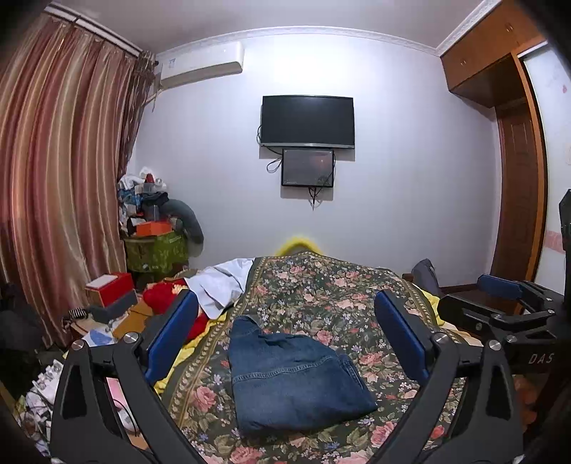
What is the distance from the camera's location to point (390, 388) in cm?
34.2

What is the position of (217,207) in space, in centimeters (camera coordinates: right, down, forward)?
(-61.1, -18.7, 182.4)

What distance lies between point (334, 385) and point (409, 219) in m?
1.70

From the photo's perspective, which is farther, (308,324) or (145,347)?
(308,324)

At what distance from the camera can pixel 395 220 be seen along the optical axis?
1693 millimetres

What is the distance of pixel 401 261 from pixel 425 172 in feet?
2.69

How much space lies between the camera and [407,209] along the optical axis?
1663 mm

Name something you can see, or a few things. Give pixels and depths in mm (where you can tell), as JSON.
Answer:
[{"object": "white cloth", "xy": [225, 282], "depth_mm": 875}, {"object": "TV", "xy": [308, 121], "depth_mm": 1562}, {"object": "floral bedspread", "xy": [339, 296]}]

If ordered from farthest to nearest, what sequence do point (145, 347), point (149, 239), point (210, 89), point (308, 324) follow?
point (210, 89)
point (149, 239)
point (308, 324)
point (145, 347)

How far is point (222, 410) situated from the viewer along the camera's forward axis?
12.32 inches

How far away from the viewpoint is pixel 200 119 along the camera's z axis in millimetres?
1687

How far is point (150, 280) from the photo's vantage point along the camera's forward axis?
5.116 feet

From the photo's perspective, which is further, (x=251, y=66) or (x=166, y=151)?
(x=166, y=151)

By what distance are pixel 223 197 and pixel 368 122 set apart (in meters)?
1.37

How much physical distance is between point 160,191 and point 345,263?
4.963ft

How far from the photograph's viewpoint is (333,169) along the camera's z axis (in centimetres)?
166.9

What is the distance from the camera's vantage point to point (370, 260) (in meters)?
1.78

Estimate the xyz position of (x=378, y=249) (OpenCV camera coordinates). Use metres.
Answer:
(0.774, 0.174, 1.755)
